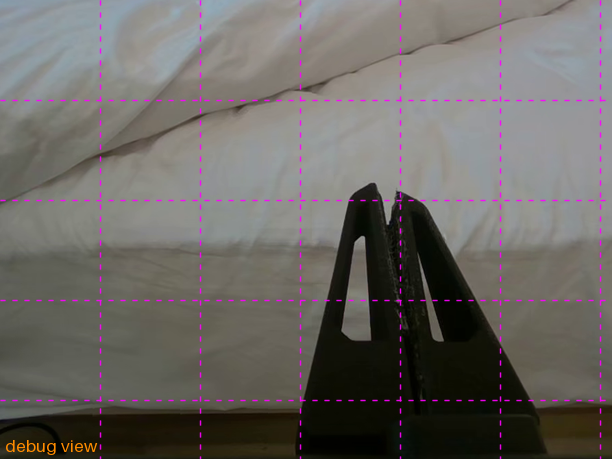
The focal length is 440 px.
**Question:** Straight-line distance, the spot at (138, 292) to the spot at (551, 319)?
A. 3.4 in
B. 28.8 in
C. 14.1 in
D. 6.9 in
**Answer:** C. 14.1 in

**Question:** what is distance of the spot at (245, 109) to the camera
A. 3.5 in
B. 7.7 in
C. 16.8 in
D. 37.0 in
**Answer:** C. 16.8 in

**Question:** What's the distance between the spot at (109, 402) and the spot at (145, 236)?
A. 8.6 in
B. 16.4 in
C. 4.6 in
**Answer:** A. 8.6 in

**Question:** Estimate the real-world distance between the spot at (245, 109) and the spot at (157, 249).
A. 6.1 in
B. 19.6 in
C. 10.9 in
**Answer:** A. 6.1 in

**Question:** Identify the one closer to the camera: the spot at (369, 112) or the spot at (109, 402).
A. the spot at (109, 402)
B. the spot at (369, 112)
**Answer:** B. the spot at (369, 112)

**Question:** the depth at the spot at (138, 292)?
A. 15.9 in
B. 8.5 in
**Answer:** A. 15.9 in

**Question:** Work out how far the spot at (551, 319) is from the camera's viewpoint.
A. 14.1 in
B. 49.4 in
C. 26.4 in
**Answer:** A. 14.1 in

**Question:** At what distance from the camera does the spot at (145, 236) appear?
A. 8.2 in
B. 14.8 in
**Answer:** B. 14.8 in

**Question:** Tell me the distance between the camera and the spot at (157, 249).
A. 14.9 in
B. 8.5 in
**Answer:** A. 14.9 in

